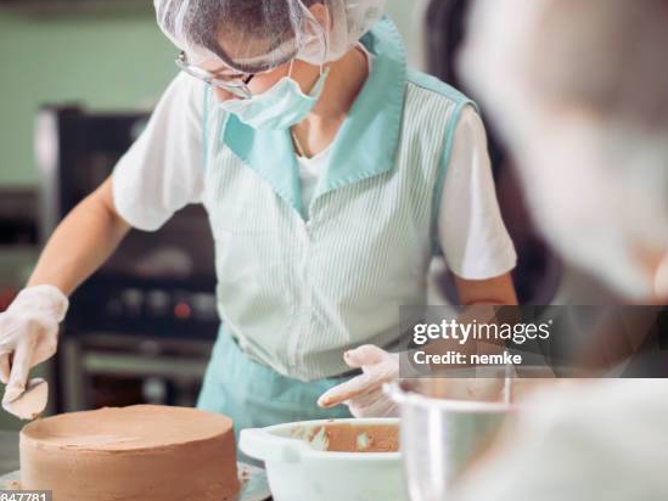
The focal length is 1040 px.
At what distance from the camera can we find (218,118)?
1.54m

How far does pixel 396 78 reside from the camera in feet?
4.84

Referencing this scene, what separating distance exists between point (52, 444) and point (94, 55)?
2.54 metres

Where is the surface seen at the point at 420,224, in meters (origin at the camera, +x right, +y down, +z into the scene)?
(0.12, -0.04, 1.45)

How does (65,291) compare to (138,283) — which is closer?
(65,291)

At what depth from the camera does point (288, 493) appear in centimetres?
110

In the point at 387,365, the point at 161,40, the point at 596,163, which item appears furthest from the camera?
the point at 161,40

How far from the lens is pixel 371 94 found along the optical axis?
1.47m

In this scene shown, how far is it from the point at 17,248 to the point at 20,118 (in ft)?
2.06

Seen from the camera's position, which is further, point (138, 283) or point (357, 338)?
point (138, 283)

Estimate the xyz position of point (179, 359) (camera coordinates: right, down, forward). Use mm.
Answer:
(-426, 300, 2873)

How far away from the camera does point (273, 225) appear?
152 cm

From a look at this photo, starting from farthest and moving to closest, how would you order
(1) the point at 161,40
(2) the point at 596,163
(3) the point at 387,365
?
(1) the point at 161,40 → (3) the point at 387,365 → (2) the point at 596,163

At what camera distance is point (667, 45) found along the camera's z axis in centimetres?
83

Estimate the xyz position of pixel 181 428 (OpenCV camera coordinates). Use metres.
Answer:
(-0.19, 0.22, 1.30)

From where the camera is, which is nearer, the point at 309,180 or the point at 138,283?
the point at 309,180

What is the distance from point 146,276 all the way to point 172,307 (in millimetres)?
110

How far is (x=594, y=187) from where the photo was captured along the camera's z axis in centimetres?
87

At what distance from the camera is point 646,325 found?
1.15 m

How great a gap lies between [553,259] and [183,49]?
22.9 inches

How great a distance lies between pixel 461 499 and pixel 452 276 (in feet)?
2.25

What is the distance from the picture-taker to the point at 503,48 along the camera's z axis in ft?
2.35

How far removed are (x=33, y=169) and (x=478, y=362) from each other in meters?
2.80
